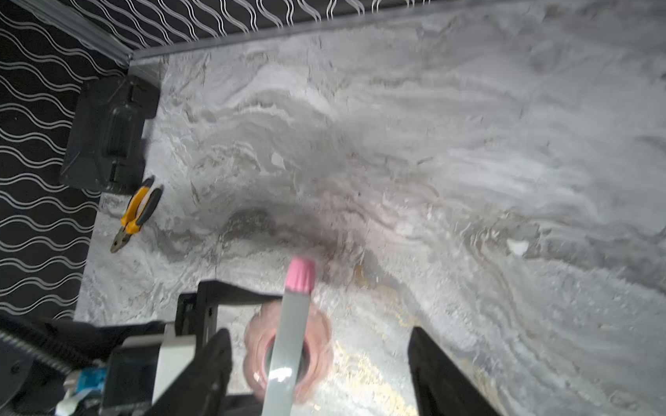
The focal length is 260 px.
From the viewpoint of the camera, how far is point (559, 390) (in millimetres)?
303

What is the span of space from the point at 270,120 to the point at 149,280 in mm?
379

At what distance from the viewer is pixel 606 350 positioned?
0.967 feet

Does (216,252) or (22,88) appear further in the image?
(22,88)

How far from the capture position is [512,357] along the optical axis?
12.55 inches

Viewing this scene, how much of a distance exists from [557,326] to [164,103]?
75.1cm

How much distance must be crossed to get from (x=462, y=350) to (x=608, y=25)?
407 millimetres

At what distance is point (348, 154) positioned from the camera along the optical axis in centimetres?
41.0

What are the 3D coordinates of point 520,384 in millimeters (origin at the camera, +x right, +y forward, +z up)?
(209, 314, -184)

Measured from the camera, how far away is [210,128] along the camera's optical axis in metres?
0.507

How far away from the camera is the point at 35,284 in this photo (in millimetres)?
556

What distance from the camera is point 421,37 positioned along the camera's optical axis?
1.290ft

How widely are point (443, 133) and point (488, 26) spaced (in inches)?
5.99

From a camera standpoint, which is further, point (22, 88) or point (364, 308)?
point (22, 88)

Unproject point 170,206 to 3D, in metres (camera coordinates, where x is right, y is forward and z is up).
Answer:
(-0.329, 0.517, 0.003)

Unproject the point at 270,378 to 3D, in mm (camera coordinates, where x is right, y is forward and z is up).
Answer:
(-35, 150, -88)

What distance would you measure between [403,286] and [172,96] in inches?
23.06

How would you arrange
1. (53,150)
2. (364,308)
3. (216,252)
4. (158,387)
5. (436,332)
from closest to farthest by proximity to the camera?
(158,387) < (436,332) < (364,308) < (216,252) < (53,150)

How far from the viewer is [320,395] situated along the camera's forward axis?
0.382 meters

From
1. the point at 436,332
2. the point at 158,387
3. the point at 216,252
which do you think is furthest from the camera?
the point at 216,252

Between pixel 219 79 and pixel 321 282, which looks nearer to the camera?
pixel 321 282

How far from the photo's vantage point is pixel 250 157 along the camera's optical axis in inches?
18.45

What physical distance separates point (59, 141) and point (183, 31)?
0.367m
